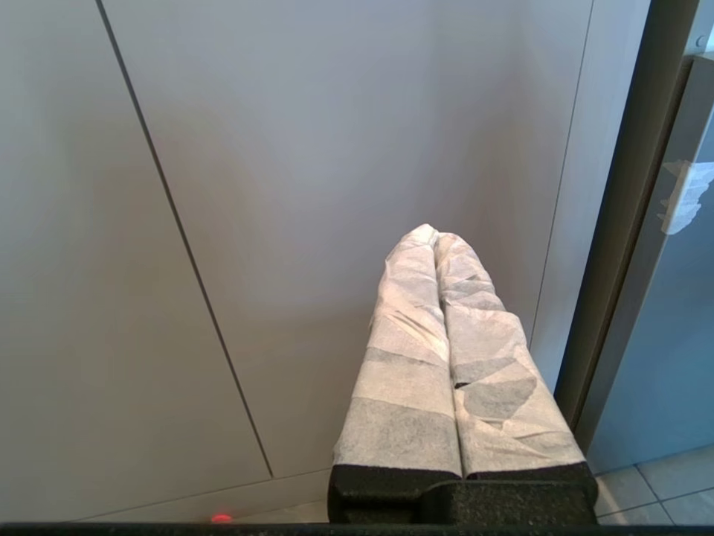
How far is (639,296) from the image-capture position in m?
0.646

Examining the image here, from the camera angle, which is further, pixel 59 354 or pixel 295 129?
pixel 59 354

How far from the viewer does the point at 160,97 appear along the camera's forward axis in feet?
1.486

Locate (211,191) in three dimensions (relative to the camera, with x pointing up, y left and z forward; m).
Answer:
(0.081, 0.152, 0.520)

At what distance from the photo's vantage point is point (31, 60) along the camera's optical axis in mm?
416

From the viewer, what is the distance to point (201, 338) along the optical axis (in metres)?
0.648

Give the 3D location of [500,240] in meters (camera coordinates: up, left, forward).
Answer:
(0.038, -0.196, 0.643)

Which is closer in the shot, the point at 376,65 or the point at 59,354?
the point at 376,65

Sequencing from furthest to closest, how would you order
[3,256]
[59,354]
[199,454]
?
1. [199,454]
2. [59,354]
3. [3,256]

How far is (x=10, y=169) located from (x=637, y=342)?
804 millimetres

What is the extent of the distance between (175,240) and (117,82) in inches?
6.81

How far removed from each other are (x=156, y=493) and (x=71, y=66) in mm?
700

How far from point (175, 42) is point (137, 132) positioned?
3.68 inches

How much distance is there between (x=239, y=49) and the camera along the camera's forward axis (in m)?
0.439

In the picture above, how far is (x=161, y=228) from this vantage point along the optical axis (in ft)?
1.762

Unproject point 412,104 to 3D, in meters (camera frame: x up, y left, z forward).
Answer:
(0.171, -0.059, 0.503)

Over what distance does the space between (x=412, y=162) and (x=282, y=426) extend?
1.606ft

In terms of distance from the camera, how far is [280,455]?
2.758ft

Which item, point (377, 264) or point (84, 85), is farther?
point (377, 264)

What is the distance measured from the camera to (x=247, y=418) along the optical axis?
76.5 centimetres

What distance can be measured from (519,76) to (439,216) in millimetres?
182

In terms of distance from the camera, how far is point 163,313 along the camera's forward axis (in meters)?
0.611

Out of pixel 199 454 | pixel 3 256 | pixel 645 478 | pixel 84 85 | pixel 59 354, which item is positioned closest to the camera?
pixel 84 85
